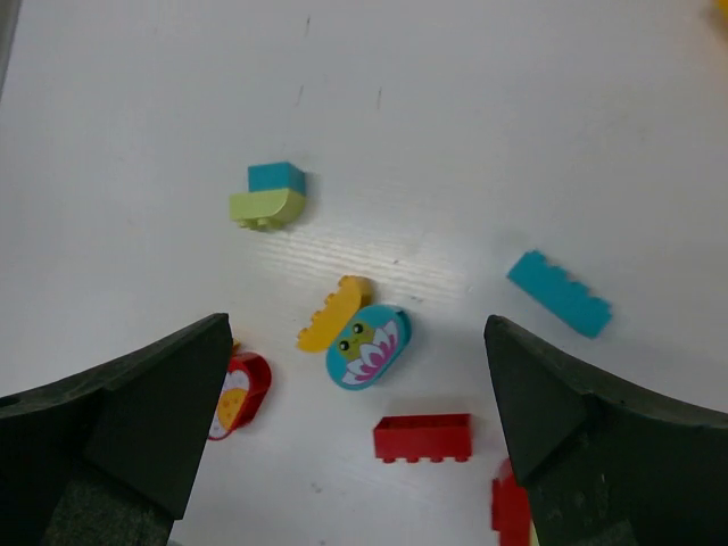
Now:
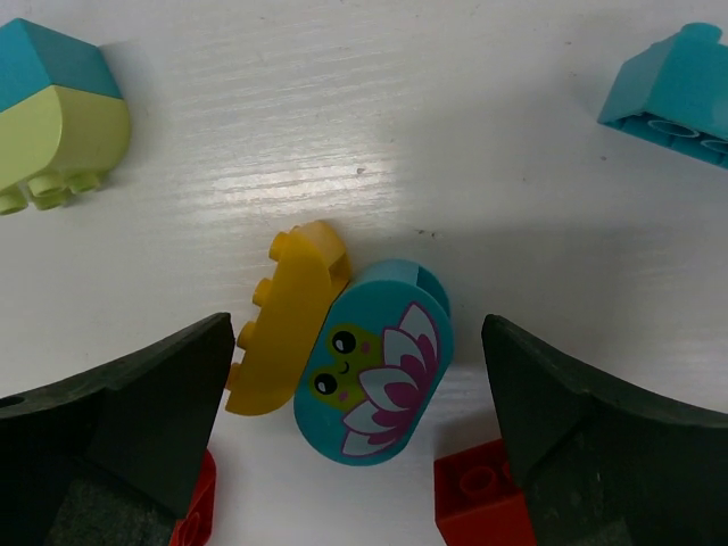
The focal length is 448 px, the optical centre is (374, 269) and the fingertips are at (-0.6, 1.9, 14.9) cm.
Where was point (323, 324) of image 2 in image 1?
[351, 318]
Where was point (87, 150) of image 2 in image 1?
[284, 213]
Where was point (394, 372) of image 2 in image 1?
[375, 348]
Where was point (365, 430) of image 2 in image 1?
[355, 372]
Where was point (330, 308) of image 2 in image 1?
[356, 313]
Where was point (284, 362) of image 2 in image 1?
[329, 331]
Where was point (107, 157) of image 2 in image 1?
[288, 218]
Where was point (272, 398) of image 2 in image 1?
[319, 346]
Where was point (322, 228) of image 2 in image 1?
[364, 279]
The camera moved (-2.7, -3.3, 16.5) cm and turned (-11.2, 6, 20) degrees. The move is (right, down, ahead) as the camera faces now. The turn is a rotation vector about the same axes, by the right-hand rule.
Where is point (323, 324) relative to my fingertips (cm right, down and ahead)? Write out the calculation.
Same point in image 1: (351, 318)
Lens distortion: small
Corrected for the turn = (351, 318) rotated by (11.2, -6, -20) degrees = (308, 245)
Disparity in y = 245 - 324 = -79 px
Pixels from centre = 245 - 269 = -24 px
Depth = (focal length * move down - pixels from centre * move ahead) / disparity = (448 * (-3.3) - (-24) * 16.5) / (-79) = (-1478.4 - (-396)) / (-79) = -1082.4 / (-79) = 13.7 cm
Right of the camera = (x - centre x) * depth / focal length = (323 - 374) * 13.7 / 448 = -1.6 cm
Down from the camera = (y - centre y) * depth / focal length = (324 - 269) * 13.7 / 448 = 1.7 cm
Offset = (right, down, depth) - fingertips = (-1.6, 1.7, 13.7) - (-0.6, 1.9, 14.9) = (-1.0, -0.2, -1.2) cm
Between the fingers? maybe
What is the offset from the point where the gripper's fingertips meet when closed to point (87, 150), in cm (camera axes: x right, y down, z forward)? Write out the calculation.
Same point in image 1: (284, 213)
Lens distortion: small
Corrected for the turn = (284, 213) rotated by (11.2, -6, -20) degrees = (200, 165)
Disparity in x = 200 - 87 = 113 px
Pixels from centre = 200 - 374 = -174 px
Depth = (focal length * move right - pixels from centre * move ahead) / disparity = (448 * (-2.7) - (-174) * 16.5) / 113 = (-1209.6 - (-2871)) / 113 = 1661.4 / 113 = 14.7 cm
Right of the camera ~ -9.6 cm
Down from the camera ~ -4.0 cm
Offset = (right, down, depth) - fingertips = (-9.6, -4.0, 14.7) - (-0.6, 1.9, 14.9) = (-9.0, -5.9, -0.2) cm
Between the fingers? no
